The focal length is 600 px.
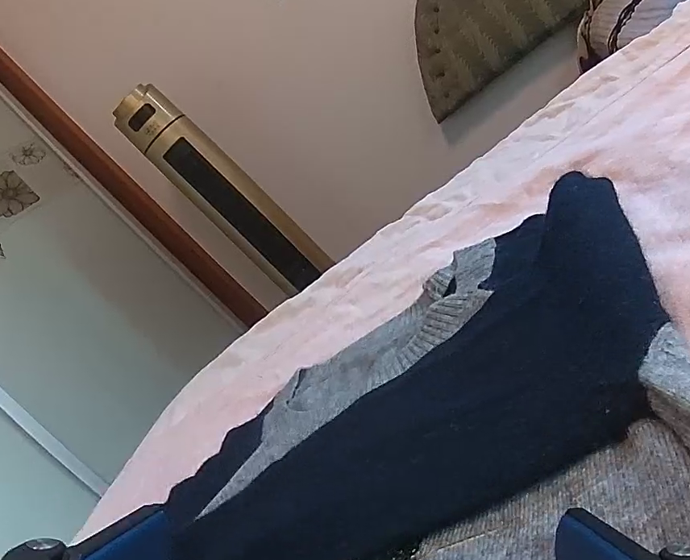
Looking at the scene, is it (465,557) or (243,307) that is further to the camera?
(243,307)

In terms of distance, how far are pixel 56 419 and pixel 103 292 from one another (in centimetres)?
38.9

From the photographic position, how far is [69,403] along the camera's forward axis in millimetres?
1072

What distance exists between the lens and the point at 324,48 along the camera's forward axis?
1.308 m

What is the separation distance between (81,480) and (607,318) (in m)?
1.019

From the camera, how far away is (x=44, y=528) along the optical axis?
85.5 cm

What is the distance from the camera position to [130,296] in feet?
4.586

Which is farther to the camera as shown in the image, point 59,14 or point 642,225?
point 59,14

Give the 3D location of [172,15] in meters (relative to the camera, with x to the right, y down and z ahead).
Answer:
(-0.424, -0.667, 1.351)

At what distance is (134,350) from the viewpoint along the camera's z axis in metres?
1.299

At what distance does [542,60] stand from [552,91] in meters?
0.073

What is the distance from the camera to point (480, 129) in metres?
1.299

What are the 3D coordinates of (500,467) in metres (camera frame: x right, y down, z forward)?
(0.046, 0.055, 0.167)

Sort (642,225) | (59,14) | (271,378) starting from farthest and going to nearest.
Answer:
(59,14), (271,378), (642,225)

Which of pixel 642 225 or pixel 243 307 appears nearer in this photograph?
pixel 642 225

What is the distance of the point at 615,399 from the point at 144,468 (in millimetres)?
594

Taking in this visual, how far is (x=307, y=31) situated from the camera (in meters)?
1.303

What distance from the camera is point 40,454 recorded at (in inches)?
36.99

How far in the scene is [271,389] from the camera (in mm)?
478

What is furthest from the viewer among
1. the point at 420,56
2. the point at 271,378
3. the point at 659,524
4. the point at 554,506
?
the point at 420,56

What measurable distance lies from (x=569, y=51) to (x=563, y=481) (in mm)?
1237

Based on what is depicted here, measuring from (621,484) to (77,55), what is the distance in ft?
5.479

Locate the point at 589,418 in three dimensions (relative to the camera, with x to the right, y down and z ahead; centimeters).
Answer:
(6.8, 3.7, 15.3)
